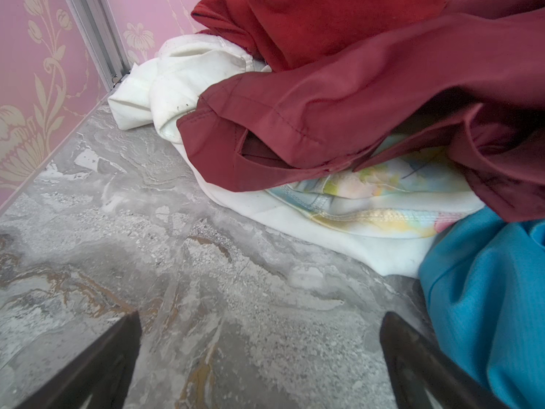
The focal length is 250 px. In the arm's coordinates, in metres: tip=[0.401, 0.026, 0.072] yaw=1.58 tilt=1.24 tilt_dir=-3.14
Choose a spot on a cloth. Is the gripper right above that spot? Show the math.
Cloth: at (518, 282)
Spot straight below the gripper: (257, 364)
Offset right in the image ≈ 0.120 m
Offset up in the image ≈ 0.018 m
Image right, in the arm's axes = (cos(yaw), sin(yaw)) = (cos(1.58), sin(1.58)) = (-0.009, 1.000)
Image up, in the arm's axes = (-sin(yaw), cos(yaw)) = (-1.000, -0.009)
Move = offset right × image right + offset up × image up = 0.120 × (-0.009, 1.000) + 0.018 × (-1.000, -0.009) = (-0.019, 0.120) m
Target = tip + move = (0.401, 0.026) + (-0.019, 0.120) = (0.382, 0.146) m
Length of the move = √((-0.019)² + 0.120²) = 0.121 m
Lined up (within 0.02 m)? 0.121 ≥ 0.02, so no
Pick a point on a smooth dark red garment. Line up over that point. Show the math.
Smooth dark red garment: at (300, 13)
Spot straight below the gripper: (257, 364)
Offset right in the image ≈ 0.031 m
Offset up in the image ≈ 0.172 m
Image right, in the arm's axes = (cos(yaw), sin(yaw)) = (cos(1.58), sin(1.58)) = (-0.009, 1.000)
Image up, in the arm's axes = (-sin(yaw), cos(yaw)) = (-1.000, -0.009)
Move = offset right × image right + offset up × image up = 0.031 × (-0.009, 1.000) + 0.172 × (-1.000, -0.009) = (-0.172, 0.029) m
Target = tip + move = (0.401, 0.026) + (-0.172, 0.029) = (0.229, 0.055) m
Length of the move = √((-0.172)² + 0.029²) = 0.174 m
Already lined up (within 0.02 m)? 0.174 ≥ 0.02, so no
